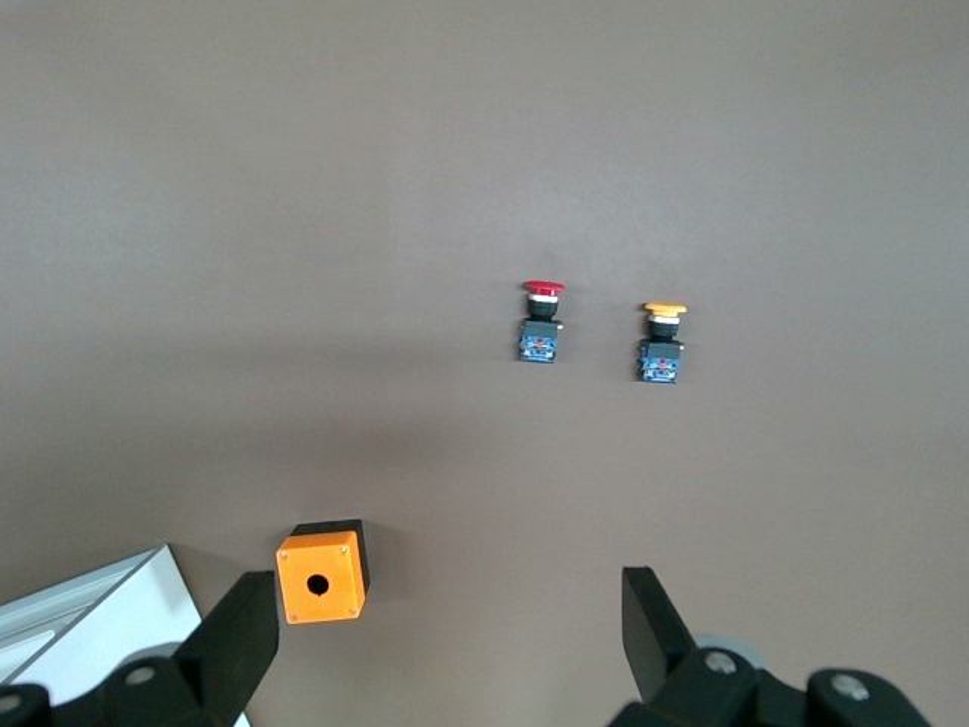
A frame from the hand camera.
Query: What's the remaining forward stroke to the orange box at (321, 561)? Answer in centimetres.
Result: It's 38.4 cm.
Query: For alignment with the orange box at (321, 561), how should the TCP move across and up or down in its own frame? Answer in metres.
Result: You'd move 0.146 m left and 0.174 m down.
